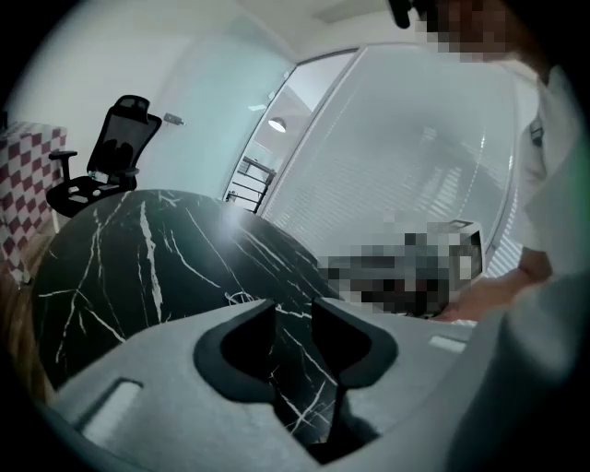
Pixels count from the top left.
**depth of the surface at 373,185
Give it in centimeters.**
around 55 centimeters

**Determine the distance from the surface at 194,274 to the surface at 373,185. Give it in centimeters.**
around 69 centimeters

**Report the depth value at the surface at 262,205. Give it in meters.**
around 0.99 meters

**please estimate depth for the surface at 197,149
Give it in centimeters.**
around 116 centimeters

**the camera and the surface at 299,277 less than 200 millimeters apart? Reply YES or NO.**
NO

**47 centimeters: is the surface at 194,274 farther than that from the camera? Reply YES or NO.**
NO

